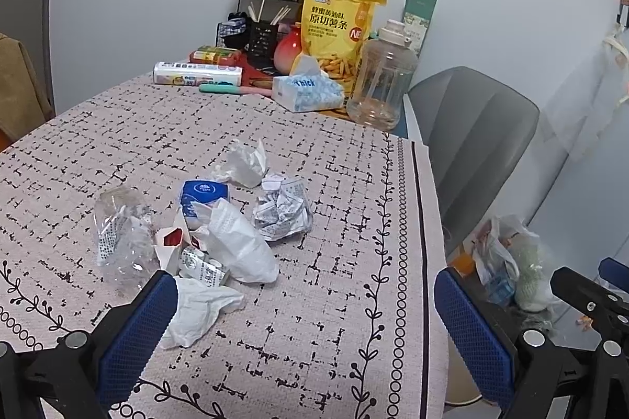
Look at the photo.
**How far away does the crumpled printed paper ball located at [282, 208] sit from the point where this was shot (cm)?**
Approx. 32.5 centimetres

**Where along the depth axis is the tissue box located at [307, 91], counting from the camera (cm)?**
Approx. 63.3 centimetres

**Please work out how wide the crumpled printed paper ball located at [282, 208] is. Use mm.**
Approx. 59 millimetres

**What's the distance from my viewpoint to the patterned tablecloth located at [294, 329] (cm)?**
Approx. 26.5 centimetres

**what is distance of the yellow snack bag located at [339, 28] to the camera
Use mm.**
Approx. 741 millimetres

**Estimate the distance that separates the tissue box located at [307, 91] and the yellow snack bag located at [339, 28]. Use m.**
Approx. 0.244 metres

